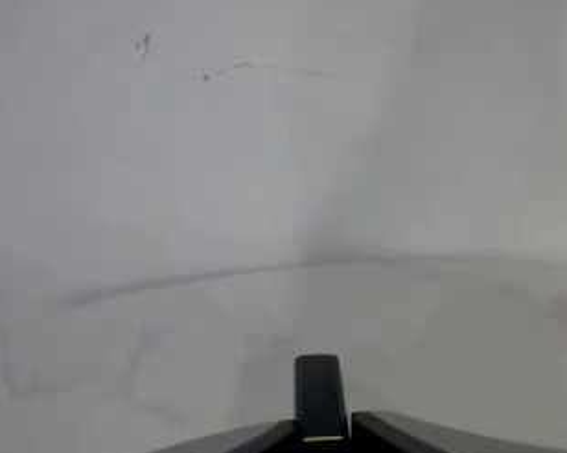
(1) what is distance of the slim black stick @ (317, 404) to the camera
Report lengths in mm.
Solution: 95 mm.
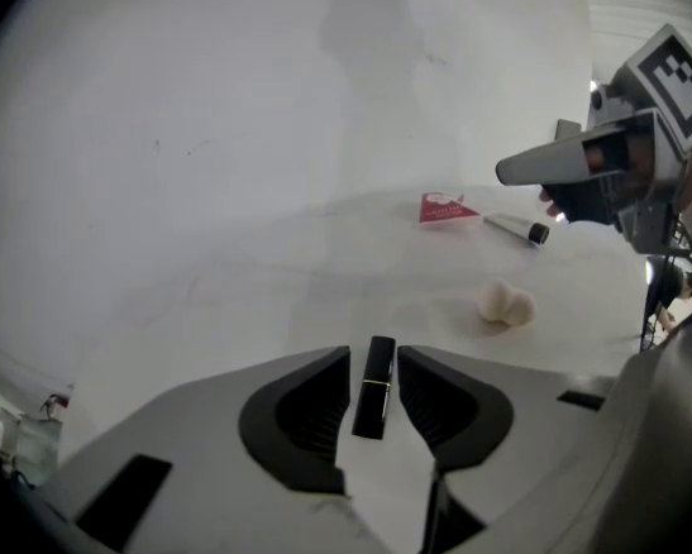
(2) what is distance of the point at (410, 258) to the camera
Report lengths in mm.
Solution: 235 mm.
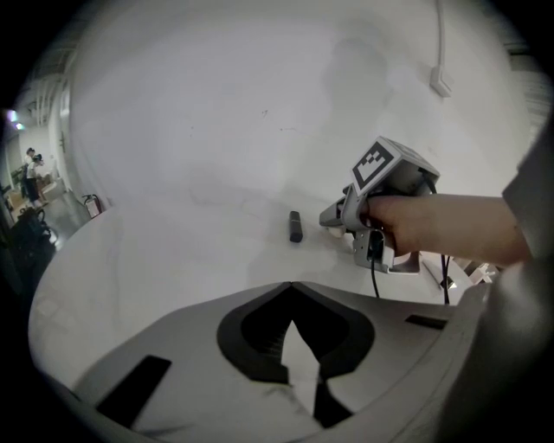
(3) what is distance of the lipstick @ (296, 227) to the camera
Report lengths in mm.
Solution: 225 mm.
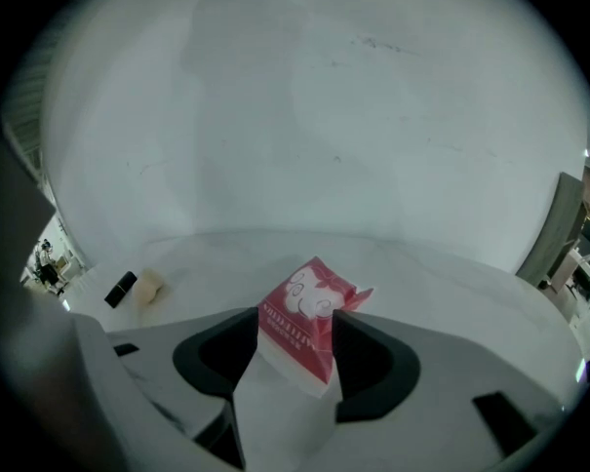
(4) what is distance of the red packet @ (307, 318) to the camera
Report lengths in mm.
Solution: 107 mm.
